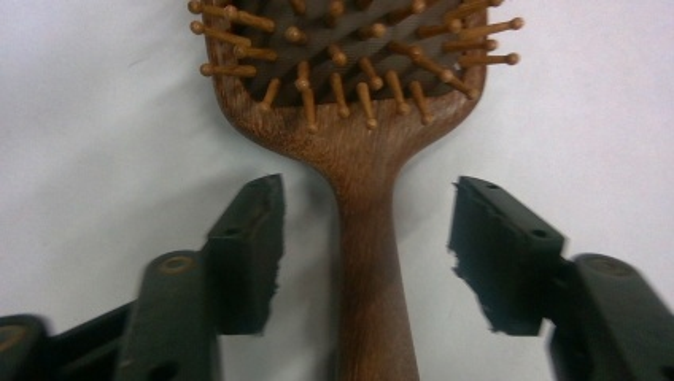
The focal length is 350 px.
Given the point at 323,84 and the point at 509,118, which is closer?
the point at 323,84

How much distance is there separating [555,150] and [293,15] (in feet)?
0.35

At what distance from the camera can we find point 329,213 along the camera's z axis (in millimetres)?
118

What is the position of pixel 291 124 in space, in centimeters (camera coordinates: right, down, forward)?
(-1.1, -1.6, 8.4)

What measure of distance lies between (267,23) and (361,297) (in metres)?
0.07

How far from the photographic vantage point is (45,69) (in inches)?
4.02

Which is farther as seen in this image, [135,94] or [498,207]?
[135,94]

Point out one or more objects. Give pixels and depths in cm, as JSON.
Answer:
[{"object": "brush", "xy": [374, 119], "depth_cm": 8.4}]

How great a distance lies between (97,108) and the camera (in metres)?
0.10

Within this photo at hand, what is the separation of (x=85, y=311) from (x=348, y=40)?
11.8 cm

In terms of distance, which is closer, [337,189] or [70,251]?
[337,189]

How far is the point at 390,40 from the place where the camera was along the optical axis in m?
0.08

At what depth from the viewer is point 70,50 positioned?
4.04 inches

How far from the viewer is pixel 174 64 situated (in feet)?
0.35

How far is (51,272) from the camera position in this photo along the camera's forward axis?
0.358ft

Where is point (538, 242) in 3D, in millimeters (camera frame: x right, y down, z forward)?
(39, 10, 66)

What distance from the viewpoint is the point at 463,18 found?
7.9 centimetres

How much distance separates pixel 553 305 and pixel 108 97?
0.13 m
